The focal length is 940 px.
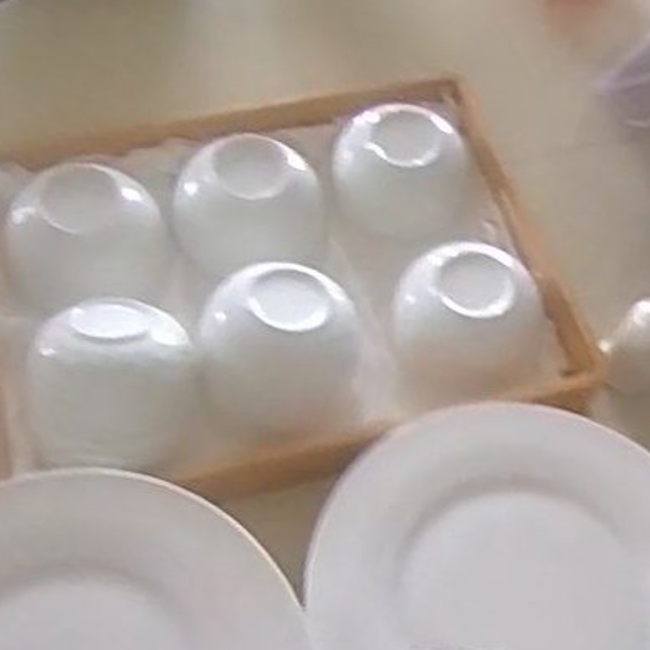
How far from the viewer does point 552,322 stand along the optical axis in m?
0.681

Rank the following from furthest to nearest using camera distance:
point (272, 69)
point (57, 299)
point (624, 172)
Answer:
point (272, 69), point (624, 172), point (57, 299)

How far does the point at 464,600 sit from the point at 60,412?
0.263 meters

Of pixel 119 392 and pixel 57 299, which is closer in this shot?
pixel 119 392

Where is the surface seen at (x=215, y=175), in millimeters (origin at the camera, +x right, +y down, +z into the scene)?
(-78, -107, 674)

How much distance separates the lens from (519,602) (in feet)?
1.741

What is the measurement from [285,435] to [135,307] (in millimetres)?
127

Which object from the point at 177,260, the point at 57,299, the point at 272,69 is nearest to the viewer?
the point at 57,299

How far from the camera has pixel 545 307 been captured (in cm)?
68.3

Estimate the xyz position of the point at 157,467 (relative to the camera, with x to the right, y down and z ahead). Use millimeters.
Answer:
(-103, 88, 573)

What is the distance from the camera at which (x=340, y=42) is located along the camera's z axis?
100.4 centimetres

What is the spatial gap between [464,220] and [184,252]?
21.8 cm

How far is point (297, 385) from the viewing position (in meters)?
0.595

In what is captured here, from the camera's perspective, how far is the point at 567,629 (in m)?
0.526

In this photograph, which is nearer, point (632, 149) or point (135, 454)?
point (135, 454)

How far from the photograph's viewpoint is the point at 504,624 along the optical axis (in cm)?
52.6

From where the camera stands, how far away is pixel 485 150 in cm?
75.1

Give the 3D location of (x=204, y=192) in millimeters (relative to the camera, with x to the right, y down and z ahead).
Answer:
(-88, -96, 681)

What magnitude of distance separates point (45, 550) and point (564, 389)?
363 mm

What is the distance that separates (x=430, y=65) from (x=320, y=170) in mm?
362

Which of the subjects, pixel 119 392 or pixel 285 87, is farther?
pixel 285 87

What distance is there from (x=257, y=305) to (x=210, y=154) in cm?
16.4

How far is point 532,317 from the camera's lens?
681 millimetres
